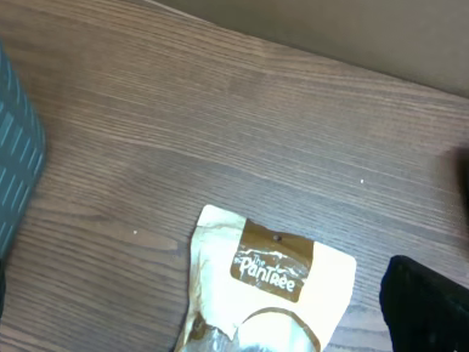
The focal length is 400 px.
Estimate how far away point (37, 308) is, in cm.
36.6
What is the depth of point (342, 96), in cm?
45.1
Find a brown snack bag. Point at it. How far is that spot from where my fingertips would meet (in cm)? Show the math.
Where the fingertips would meet: pixel (184, 274), depth ≈ 9.5 cm
Brown snack bag: pixel (272, 279), depth ≈ 35.7 cm
Ahead = object depth − fingertip depth = 35.7 − 9.5 = 26.2 cm
Right of the fingertips ≈ 7.7 cm
Down from the fingertips ≈ 9.8 cm
Straight-line distance = √(ahead² + right² + down²) = √(26.2² + 7.7² + 9.8²) = 29.0 cm
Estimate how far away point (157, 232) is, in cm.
39.3
